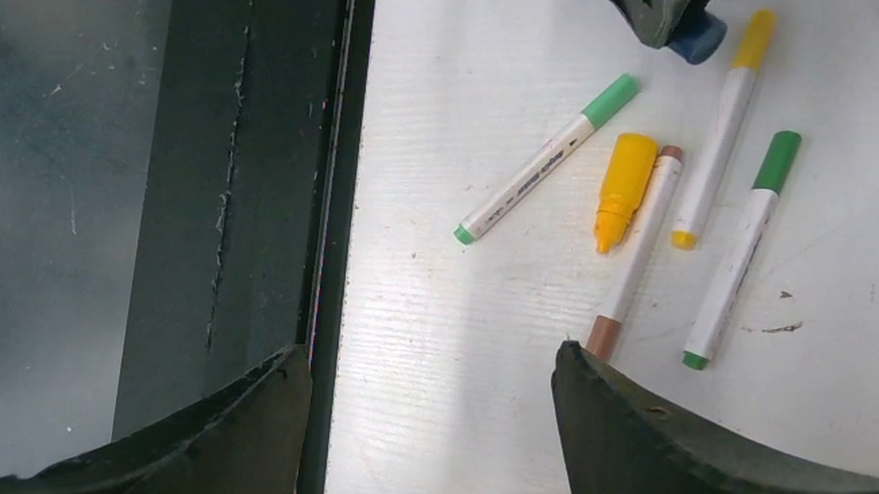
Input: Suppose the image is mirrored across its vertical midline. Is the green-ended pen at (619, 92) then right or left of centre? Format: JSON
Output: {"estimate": "left"}
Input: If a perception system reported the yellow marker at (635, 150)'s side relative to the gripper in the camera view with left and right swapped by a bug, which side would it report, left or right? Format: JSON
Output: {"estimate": "left"}
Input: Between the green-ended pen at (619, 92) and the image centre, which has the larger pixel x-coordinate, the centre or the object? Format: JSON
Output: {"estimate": "the object"}
